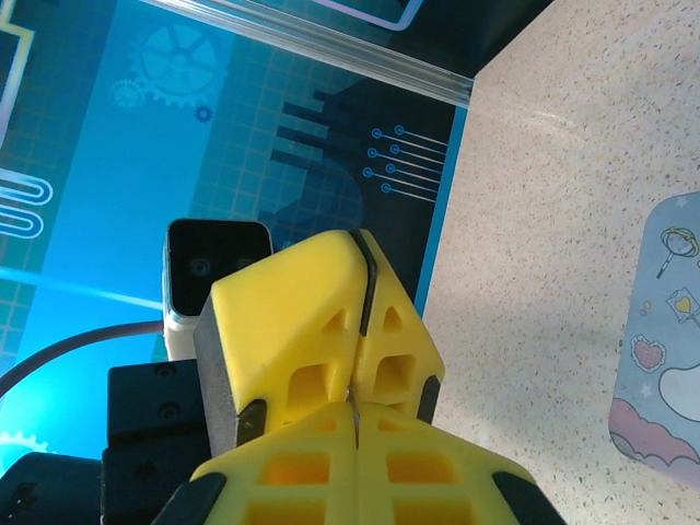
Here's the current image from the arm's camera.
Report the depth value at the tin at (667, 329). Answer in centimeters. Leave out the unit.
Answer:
19.6
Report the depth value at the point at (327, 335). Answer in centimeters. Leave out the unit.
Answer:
8.5
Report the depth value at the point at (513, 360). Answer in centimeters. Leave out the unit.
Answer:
43.0
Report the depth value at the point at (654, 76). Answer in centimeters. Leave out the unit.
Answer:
34.0
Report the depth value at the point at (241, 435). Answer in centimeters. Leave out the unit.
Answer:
8.3
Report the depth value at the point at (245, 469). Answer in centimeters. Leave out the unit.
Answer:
6.5
